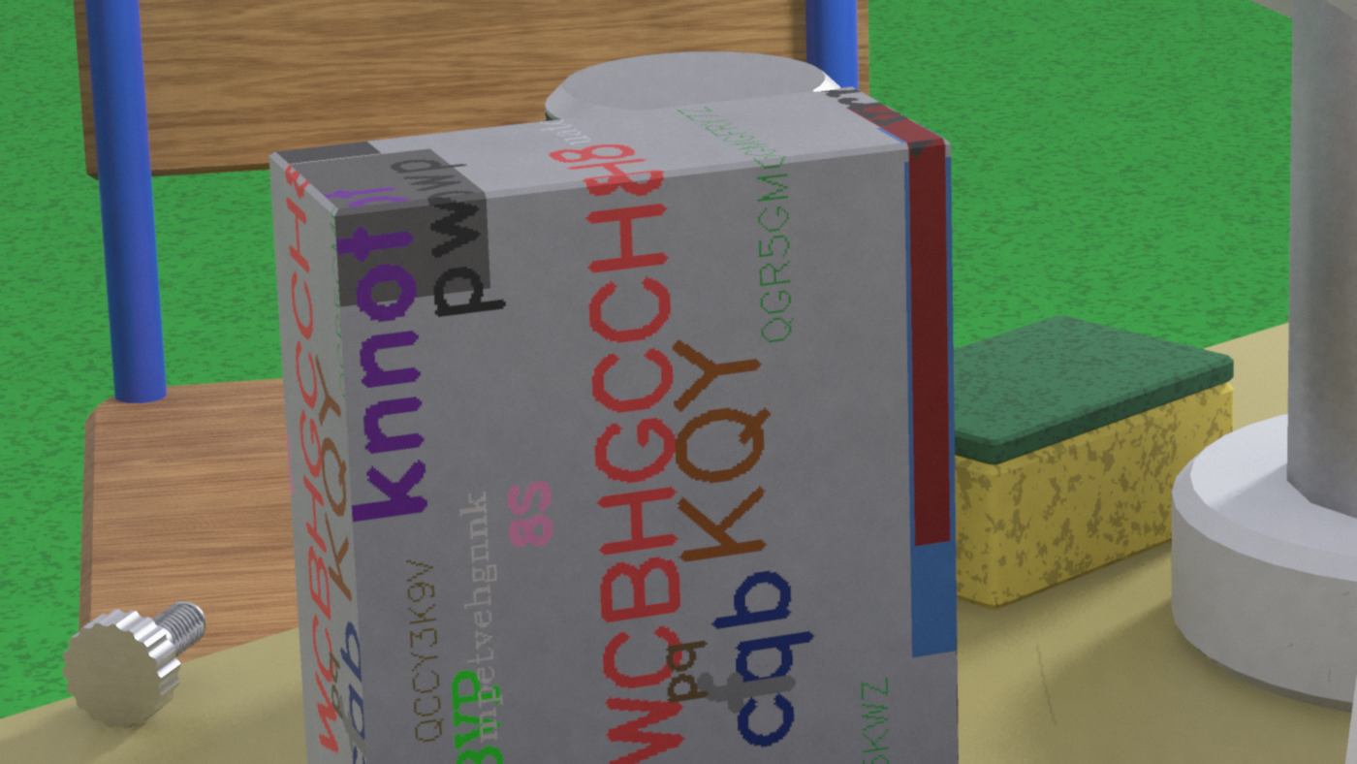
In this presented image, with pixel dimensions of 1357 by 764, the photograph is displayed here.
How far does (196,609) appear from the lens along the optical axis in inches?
35.64

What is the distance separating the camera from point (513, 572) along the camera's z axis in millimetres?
601

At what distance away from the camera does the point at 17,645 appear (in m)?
3.167

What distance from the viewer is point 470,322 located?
1.930ft

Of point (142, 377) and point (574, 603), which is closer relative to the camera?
point (574, 603)

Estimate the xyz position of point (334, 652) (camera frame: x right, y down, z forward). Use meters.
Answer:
(-0.051, 0.040, 0.612)

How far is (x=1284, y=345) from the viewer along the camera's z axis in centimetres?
112.1

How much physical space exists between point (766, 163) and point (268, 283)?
355.4 cm

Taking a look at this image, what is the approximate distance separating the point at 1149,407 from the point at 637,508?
0.368m

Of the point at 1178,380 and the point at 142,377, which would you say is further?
the point at 142,377

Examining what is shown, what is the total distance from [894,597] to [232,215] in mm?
3801

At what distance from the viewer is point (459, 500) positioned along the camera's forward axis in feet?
1.953

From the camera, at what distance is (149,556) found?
197.1cm

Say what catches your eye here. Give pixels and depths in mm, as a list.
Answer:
- bolt (130, 662): 875 mm

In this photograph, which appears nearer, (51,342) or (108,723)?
(108,723)

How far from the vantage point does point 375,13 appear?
2173mm

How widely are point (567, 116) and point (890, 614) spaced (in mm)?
290

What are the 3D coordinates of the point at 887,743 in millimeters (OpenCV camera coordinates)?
(32, 55, 630)
